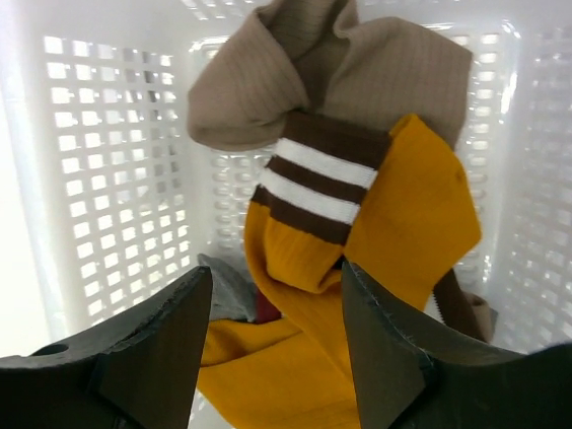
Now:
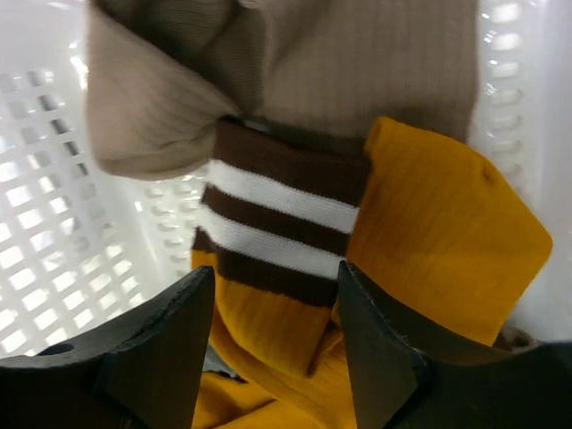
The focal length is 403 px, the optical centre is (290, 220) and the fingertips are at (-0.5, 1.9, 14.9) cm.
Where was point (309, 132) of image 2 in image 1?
[352, 125]
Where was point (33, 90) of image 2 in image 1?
[143, 65]
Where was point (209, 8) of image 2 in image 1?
[307, 35]
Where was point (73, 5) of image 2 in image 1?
[210, 18]
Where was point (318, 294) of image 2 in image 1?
[336, 234]
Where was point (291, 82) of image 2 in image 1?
[347, 92]
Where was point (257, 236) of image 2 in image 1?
[301, 190]
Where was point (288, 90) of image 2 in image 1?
[343, 97]
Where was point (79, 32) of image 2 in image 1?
[205, 36]
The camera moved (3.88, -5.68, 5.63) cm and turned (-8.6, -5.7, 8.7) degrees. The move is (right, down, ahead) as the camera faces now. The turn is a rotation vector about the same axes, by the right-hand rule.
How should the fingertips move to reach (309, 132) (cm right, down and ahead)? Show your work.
Match in image 1: (352, 125)
Lens distortion: small
With the camera's turn undone = (352, 125) rotated by (8.6, 5.7, -8.7) degrees = (377, 44)
Parallax in y = 44 - 132 = -88 px
Pixels from centre = 44 - 220 = -176 px
Depth = (focal length * move down - pixels from centre * move ahead) / parallax = (403 * (-5.68) - (-176) * 5.63) / (-88) = (-2289.04 - (-990.88)) / (-88) = -1298.16 / (-88) = 14.8 cm
Right of the camera = (x - centre x) * depth / focal length = (309 - 290) * 14.8 / 403 = 0.7 cm
Down from the camera = (y - centre y) * depth / focal length = (132 - 220) * 14.8 / 403 = -3.2 cm
From the fingertips = (right, down, depth) - fingertips = (0.7, -3.2, 14.8) - (-0.5, 1.9, 14.9) = (1.2, -5.1, -0.1) cm
Between the fingers? no
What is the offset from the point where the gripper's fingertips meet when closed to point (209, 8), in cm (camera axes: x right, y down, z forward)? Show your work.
Match in image 1: (307, 35)
Lens distortion: small
With the camera's turn undone = (307, 35) rotated by (8.6, 5.7, -8.7) degrees = (315, -49)
Parallax in x = 315 - 209 = 106 px
Pixels from centre = 315 - 290 = 25 px
Depth = (focal length * move right - pixels from centre * move ahead) / parallax = (403 * 3.88 - 25 * 5.63) / 106 = (1563.64 - 140.75) / 106 = 1422.89 / 106 = 13.4 cm
Right of the camera = (x - centre x) * depth / focal length = (209 - 290) * 13.4 / 403 = -2.7 cm
Down from the camera = (y - centre y) * depth / focal length = (8 - 220) * 13.4 / 403 = -7.0 cm
From the fingertips = (right, down, depth) - fingertips = (-2.7, -7.0, 13.4) - (-0.5, 1.9, 14.9) = (-2.2, -8.9, -1.5) cm
Between the fingers? no
